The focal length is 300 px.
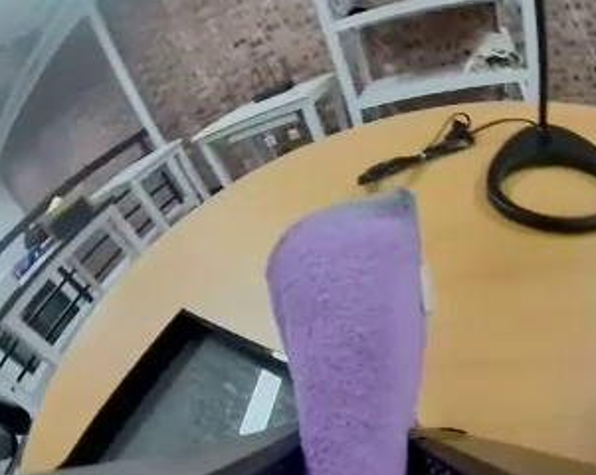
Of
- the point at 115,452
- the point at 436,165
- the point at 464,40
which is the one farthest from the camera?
the point at 464,40

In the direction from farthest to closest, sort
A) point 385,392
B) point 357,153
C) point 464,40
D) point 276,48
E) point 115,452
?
point 276,48, point 464,40, point 357,153, point 115,452, point 385,392

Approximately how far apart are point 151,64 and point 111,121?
2.834 ft

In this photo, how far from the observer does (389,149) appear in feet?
1.46

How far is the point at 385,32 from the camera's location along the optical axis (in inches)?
69.80

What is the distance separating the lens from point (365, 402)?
82 millimetres

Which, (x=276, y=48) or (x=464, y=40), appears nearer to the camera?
(x=464, y=40)

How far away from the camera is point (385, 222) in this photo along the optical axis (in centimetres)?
10.2

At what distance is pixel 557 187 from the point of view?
0.23 meters

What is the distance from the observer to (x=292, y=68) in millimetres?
2201

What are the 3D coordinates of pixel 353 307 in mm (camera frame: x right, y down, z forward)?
(17, 22, 92)

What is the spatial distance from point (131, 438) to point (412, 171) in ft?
1.33

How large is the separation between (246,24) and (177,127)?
126.1 cm

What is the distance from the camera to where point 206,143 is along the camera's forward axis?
6.208 ft

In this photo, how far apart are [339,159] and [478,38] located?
184.6 centimetres

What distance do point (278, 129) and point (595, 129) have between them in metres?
2.44

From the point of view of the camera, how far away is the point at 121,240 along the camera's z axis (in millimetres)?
2571

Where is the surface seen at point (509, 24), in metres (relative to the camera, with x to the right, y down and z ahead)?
(1.194, -1.369, 1.367)

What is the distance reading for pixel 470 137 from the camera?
14.49 inches

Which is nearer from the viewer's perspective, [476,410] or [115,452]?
[476,410]

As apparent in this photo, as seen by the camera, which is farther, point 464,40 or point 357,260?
point 464,40

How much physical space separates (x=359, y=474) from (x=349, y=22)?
167.2 cm

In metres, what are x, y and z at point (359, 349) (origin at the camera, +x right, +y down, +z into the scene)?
(0.018, 0.035, 0.087)
